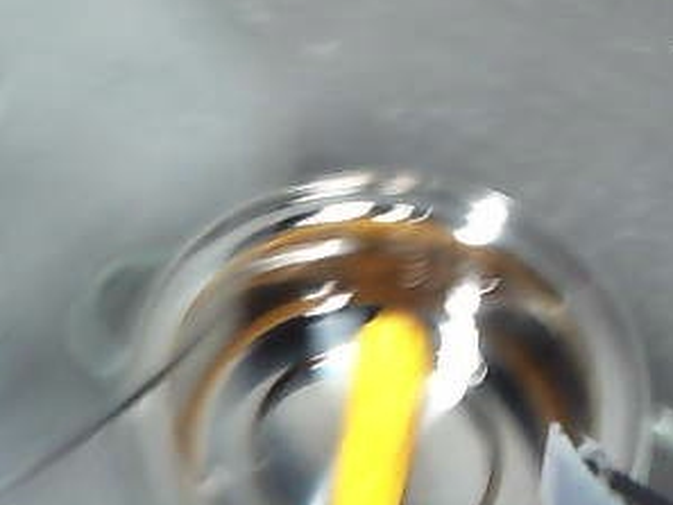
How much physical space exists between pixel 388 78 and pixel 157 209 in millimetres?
197

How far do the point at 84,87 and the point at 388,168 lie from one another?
23.6cm

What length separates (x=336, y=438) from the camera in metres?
0.565

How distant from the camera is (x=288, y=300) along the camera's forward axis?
21.64 inches

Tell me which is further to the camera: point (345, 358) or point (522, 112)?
point (522, 112)

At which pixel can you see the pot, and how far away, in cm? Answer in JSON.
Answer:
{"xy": [592, 327], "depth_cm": 47.9}

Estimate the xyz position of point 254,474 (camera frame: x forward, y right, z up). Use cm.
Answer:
(54.3, -4.4, -11.9)

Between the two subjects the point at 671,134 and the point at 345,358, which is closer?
the point at 345,358

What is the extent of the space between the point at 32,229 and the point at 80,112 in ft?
0.350

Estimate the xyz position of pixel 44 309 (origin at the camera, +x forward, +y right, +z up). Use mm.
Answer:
(642, -187, -36)

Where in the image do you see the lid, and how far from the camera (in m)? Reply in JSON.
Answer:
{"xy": [50, 69], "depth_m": 0.759}

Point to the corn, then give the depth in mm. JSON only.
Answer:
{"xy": [377, 438], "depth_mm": 497}

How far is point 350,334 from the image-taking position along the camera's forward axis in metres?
0.562

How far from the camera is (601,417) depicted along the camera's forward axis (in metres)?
0.464

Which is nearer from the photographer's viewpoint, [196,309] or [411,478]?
[196,309]

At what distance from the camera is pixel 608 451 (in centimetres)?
45.4

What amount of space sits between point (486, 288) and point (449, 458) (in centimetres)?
9.5

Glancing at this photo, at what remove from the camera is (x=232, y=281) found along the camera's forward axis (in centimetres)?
51.5

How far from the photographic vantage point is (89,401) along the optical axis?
1.989 ft

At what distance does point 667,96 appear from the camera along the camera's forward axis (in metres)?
0.735
